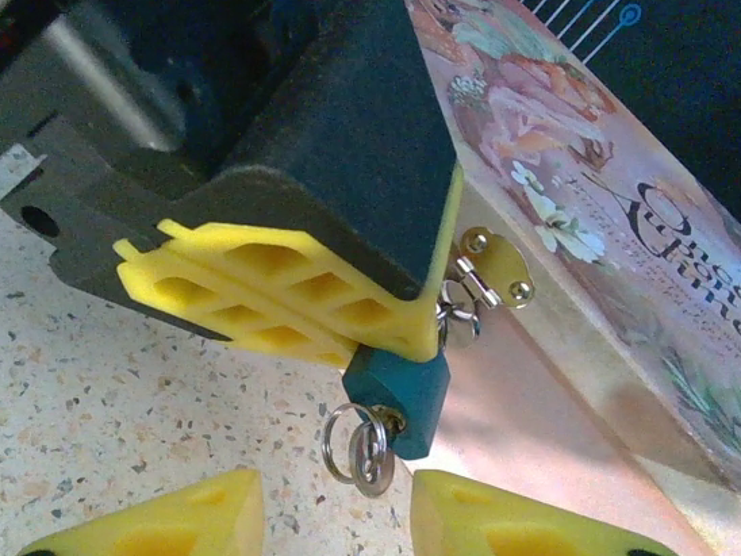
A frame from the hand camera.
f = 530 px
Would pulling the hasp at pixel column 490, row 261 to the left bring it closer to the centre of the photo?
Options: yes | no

yes

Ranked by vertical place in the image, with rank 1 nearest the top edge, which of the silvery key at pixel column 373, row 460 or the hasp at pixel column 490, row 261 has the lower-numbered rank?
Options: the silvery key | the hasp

the hasp

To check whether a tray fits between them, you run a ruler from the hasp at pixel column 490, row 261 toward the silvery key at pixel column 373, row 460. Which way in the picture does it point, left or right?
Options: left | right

left

